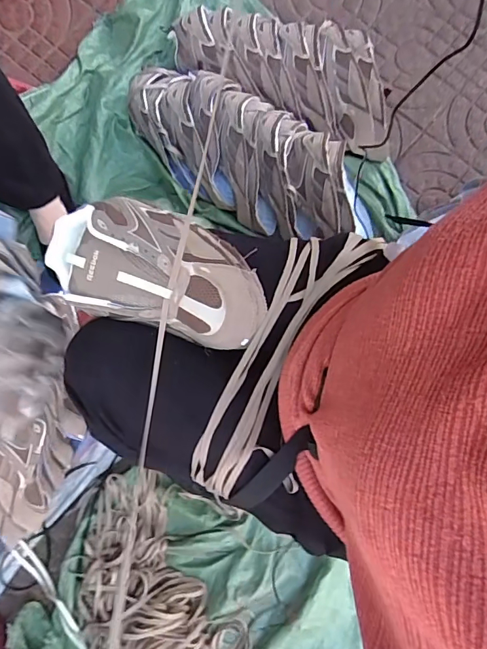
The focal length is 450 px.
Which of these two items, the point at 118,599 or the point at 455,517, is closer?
the point at 455,517

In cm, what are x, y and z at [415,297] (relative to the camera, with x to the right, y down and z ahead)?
(10.5, -1.7, 27.2)

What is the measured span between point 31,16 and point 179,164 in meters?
0.522

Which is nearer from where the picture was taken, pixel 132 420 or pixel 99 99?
pixel 132 420

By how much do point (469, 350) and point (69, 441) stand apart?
0.787 metres

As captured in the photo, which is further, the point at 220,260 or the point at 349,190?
the point at 349,190

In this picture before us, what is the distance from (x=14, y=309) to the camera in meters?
0.618

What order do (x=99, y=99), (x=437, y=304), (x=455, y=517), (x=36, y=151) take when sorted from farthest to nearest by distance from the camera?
(x=99, y=99) > (x=36, y=151) > (x=437, y=304) > (x=455, y=517)

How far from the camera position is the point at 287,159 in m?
0.801

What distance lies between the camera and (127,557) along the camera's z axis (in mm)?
780

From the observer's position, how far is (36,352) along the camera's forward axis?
0.599 m

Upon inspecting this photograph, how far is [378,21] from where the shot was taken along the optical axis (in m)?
0.995

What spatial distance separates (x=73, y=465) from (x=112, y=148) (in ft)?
2.130

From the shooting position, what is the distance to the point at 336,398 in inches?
13.26

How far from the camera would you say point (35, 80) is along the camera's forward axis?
0.972 metres

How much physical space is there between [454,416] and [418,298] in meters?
0.078

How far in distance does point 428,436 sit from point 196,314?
308mm

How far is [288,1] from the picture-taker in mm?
993

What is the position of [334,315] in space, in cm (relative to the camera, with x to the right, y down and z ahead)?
(9.1, -0.9, 44.6)

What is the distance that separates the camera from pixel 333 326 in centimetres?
43.6

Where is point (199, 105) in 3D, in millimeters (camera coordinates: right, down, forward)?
(-77, -390, 791)

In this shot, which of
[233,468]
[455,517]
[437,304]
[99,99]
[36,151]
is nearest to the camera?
[455,517]

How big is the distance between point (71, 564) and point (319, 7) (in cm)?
125.8
